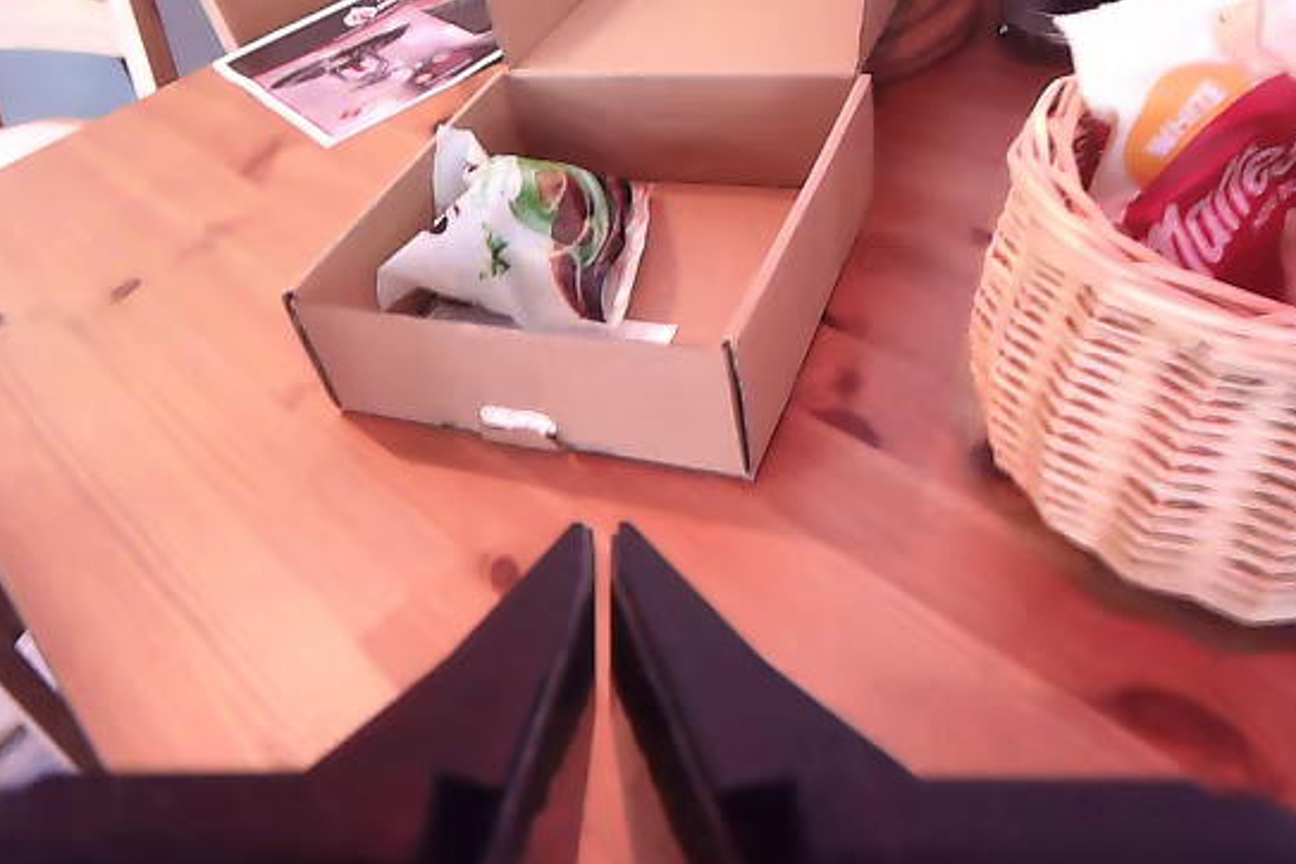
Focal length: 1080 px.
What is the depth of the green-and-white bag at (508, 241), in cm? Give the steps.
Real span: about 9.1 cm
Edge pixels: (434, 221), (637, 276)
Apparent span = sqrt((637 - 434)^2 + (276 - 221)^2) = 210 px
Distance = focal length * real span / apparent span = 1080 * 9.1 / 210 = 46.8 cm
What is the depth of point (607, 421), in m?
0.403
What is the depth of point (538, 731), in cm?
8.4
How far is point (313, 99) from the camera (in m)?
0.759
